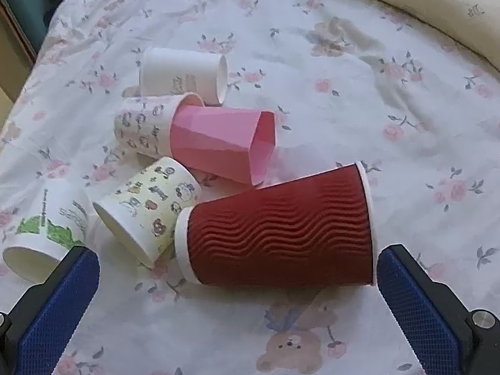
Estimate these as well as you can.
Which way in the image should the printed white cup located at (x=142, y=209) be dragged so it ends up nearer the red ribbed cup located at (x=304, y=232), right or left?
Right.
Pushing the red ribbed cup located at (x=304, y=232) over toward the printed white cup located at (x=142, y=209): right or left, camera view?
Left.
